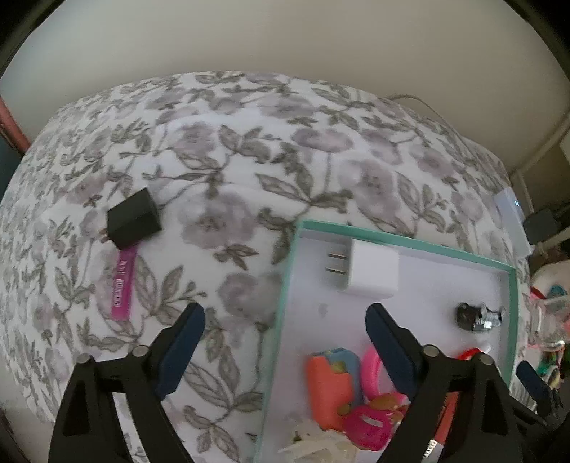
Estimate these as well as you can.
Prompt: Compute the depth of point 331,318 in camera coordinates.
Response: 163 millimeters.

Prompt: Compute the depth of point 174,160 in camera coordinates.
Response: 215 millimeters.

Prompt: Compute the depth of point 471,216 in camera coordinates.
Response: 214 millimeters.

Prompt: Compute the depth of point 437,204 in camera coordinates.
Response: 213 millimeters.

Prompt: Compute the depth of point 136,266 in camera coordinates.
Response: 174 millimeters.

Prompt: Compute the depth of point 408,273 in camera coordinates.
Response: 179 millimeters.

